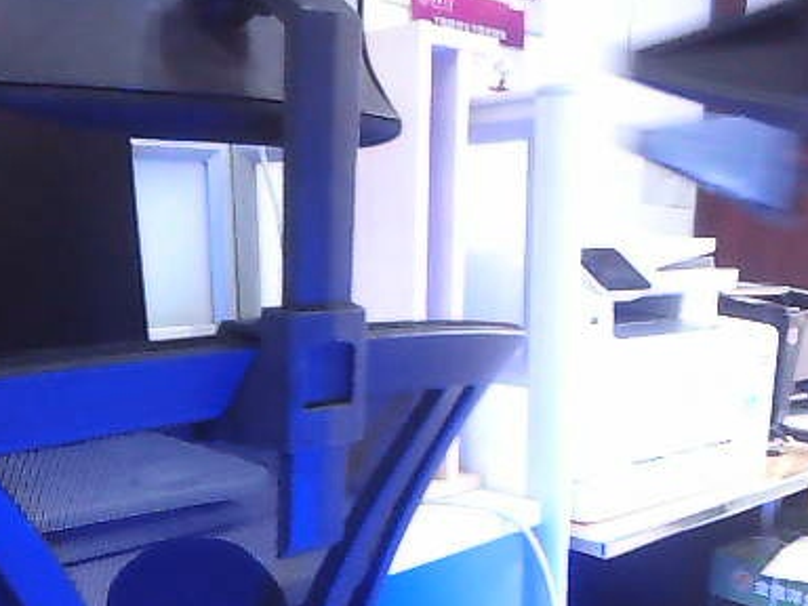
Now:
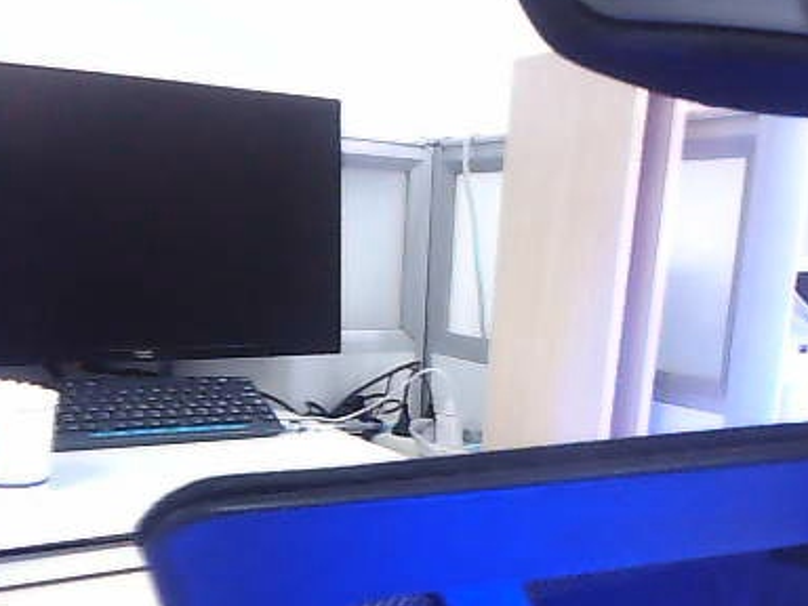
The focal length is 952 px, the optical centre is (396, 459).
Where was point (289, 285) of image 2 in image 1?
[86, 284]
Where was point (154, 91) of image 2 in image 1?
out of view
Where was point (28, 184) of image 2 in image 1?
out of view
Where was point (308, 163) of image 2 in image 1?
[95, 156]
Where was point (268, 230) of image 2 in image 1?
[57, 227]
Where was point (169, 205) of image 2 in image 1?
out of view
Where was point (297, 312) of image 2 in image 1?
[98, 312]
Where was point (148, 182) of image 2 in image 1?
out of view
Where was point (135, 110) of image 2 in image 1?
out of view
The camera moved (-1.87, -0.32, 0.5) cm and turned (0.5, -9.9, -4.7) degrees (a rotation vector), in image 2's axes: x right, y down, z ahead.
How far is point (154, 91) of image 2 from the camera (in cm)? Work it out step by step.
Same point in image 1: out of view, so can't triangulate
Depth ≈ 109.5 cm
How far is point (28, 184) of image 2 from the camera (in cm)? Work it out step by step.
Same point in image 1: out of view, so can't triangulate
Depth ≈ 106.9 cm
